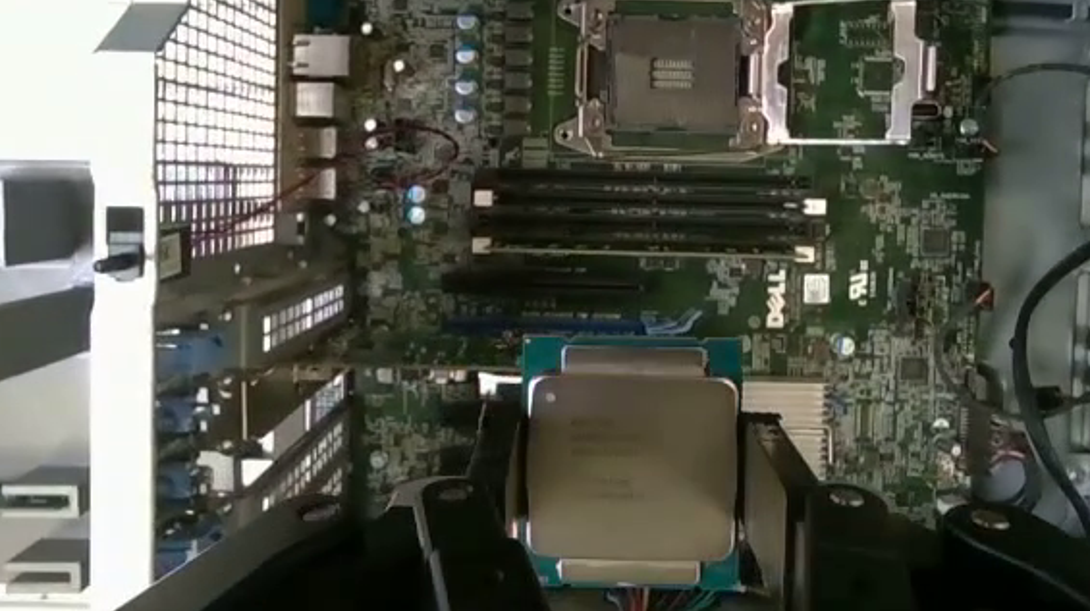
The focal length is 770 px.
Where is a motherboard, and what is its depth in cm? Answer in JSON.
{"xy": [658, 103], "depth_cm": 34.2}
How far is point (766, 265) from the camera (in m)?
0.35
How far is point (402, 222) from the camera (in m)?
0.35
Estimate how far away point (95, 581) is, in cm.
20.0
